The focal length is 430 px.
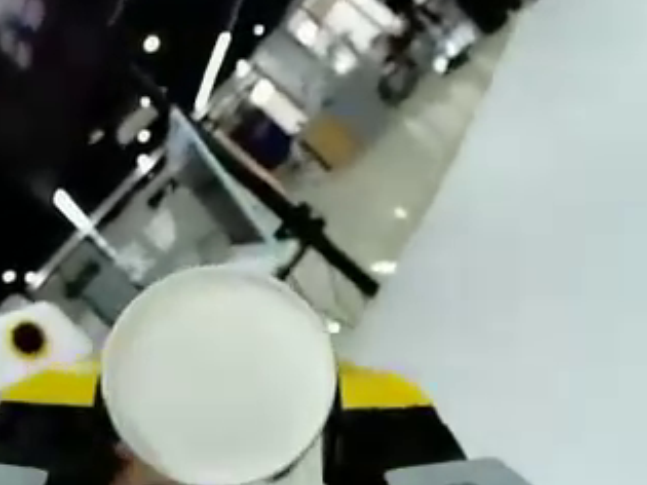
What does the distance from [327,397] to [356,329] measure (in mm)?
535

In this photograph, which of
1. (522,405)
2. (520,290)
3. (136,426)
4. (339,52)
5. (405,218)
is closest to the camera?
(136,426)

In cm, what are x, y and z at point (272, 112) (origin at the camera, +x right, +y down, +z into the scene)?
(-68.3, -180.5, 584.3)

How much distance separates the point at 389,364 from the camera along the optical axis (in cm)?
49.1

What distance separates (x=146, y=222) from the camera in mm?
5721

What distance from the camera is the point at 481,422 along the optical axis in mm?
319

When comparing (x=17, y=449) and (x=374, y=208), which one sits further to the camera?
(x=374, y=208)

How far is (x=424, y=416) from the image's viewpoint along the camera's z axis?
0.090 meters

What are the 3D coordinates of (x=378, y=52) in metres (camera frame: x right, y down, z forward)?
(0.864, -2.559, 5.620)

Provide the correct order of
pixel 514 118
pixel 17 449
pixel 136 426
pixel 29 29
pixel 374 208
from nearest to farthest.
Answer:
pixel 17 449
pixel 136 426
pixel 29 29
pixel 514 118
pixel 374 208

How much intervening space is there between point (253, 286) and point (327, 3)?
634.2 centimetres

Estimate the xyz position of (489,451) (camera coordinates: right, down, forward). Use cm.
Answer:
(13.4, 15.9, 28.9)

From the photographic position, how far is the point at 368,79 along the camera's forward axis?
5392mm

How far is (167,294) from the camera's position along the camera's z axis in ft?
0.306

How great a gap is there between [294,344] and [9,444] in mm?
63

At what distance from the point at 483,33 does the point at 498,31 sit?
0.269m

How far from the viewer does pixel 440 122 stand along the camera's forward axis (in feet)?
12.974

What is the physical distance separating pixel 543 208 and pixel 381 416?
435mm

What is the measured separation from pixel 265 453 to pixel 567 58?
0.740 m

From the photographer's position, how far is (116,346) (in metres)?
0.087

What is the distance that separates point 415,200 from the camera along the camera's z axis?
3271 millimetres

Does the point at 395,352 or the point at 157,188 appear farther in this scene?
the point at 157,188

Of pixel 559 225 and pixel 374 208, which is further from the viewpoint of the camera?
pixel 374 208
